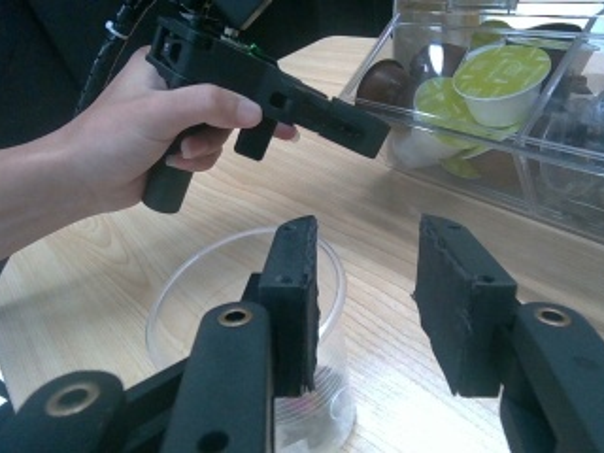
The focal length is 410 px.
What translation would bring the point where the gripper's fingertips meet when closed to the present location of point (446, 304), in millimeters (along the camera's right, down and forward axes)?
(13, 10, -27)

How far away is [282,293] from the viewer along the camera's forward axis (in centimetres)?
7.5

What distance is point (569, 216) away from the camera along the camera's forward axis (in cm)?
23.5

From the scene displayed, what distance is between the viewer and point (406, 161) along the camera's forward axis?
0.316 metres

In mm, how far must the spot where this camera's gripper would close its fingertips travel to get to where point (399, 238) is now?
178

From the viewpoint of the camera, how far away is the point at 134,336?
0.274 metres

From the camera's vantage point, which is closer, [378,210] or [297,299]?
[297,299]

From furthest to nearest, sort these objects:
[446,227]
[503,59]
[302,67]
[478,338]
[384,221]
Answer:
[302,67]
[384,221]
[503,59]
[446,227]
[478,338]

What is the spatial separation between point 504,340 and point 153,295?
27.0 centimetres

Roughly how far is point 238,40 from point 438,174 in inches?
6.68

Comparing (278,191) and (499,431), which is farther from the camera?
(278,191)

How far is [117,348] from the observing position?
0.270 m

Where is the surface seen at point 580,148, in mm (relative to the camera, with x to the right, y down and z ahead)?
(146, -41, 203)

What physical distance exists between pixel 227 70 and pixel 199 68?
0.045 feet

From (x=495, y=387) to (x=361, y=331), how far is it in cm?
15.8

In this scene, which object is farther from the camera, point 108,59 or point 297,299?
point 108,59

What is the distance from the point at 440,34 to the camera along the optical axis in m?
0.289

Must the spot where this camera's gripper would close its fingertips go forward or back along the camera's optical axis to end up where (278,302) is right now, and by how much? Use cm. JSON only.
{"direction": "back", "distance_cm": 3.6}

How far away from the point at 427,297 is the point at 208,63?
16.5 cm

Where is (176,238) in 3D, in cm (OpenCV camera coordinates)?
(-10.3, 1.0, 34.8)

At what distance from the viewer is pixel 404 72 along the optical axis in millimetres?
284

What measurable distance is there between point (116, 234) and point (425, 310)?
33.6 centimetres

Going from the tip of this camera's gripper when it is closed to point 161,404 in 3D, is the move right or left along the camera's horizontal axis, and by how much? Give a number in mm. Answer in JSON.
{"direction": "left", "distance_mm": 39}

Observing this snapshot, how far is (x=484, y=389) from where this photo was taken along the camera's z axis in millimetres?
77

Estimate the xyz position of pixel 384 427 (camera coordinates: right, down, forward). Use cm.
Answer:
(3.8, 9.4, 18.8)

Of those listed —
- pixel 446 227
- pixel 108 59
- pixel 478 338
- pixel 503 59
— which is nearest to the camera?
pixel 478 338

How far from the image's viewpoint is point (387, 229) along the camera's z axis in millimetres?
292
